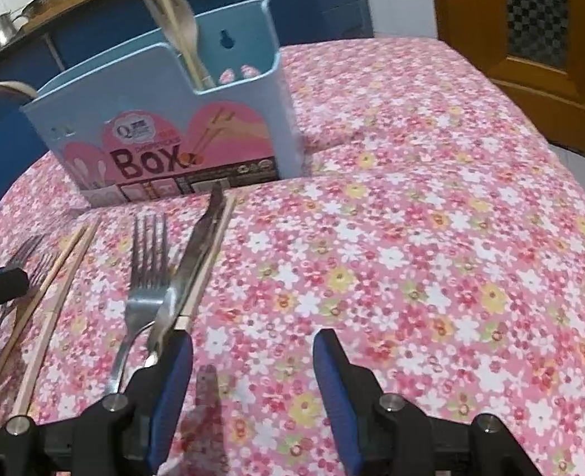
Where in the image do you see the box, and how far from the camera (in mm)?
(165, 126), 192 mm

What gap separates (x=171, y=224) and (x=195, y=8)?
0.716m

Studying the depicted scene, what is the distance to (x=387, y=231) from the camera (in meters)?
0.167

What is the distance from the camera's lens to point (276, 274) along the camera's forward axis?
163 millimetres

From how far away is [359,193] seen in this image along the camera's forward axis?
0.189 metres

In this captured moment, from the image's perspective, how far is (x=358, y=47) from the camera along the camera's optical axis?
0.403m

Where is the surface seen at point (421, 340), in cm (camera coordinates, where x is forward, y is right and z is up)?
(12.5, 5.2, -4.0)

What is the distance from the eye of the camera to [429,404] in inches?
4.20

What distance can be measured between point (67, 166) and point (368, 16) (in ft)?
4.594

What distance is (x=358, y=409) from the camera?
7.7 cm

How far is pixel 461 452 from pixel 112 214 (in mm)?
256

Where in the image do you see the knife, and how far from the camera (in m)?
(188, 266), 0.177 m

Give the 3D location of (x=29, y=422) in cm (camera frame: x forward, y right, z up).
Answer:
(5.5, -6.3, -4.5)

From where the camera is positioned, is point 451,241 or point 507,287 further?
point 451,241

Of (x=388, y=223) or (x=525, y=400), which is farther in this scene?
(x=388, y=223)

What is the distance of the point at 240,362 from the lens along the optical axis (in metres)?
0.133

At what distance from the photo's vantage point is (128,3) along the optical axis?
52.9 centimetres

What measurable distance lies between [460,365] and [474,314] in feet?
0.076

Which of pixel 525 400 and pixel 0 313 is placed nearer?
pixel 525 400
